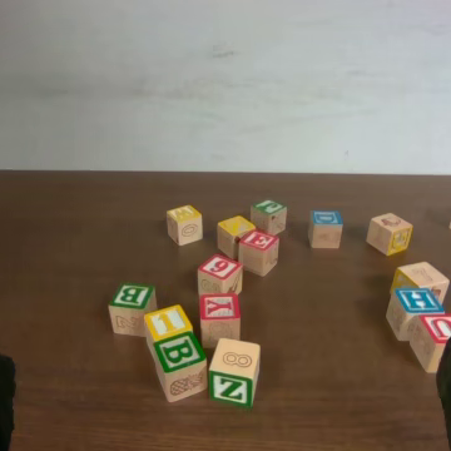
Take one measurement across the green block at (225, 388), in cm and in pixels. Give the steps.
Physical size: about 3.0 cm
Edges: (209, 385), (254, 394)
Size in the image = sqrt((254 - 209)^2 + (394 - 385)^2) = 46 px
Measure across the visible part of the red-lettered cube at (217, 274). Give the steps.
Physical size: about 3.9 cm
Edges: (198, 274), (242, 274)
Size in the image = 242 - 198 = 44 px
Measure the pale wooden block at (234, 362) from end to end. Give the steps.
Physical size: about 4.0 cm
Edges: (228, 401), (239, 340)
Size in the image = sqrt((239 - 228)^2 + (401 - 340)^2) = 62 px
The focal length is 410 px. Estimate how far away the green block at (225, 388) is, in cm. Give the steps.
Distance = focal length * physical size / size in the image = 410 * 3.0 / 46 = 26.7 cm
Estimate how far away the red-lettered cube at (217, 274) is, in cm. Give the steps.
Distance = focal length * physical size / size in the image = 410 * 3.9 / 44 = 36.3 cm
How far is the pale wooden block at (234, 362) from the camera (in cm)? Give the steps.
Distance = focal length * physical size / size in the image = 410 * 4.0 / 62 = 26.5 cm
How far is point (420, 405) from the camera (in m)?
0.274
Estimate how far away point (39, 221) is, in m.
0.505
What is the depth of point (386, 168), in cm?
60.4
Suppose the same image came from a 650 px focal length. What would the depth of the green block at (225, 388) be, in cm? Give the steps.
Distance = focal length * physical size / size in the image = 650 * 3.0 / 46 = 42.4 cm
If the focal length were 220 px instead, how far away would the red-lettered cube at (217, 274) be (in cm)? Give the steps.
Distance = focal length * physical size / size in the image = 220 * 3.9 / 44 = 19.5 cm
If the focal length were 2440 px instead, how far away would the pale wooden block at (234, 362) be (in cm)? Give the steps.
Distance = focal length * physical size / size in the image = 2440 * 4.0 / 62 = 157.4 cm
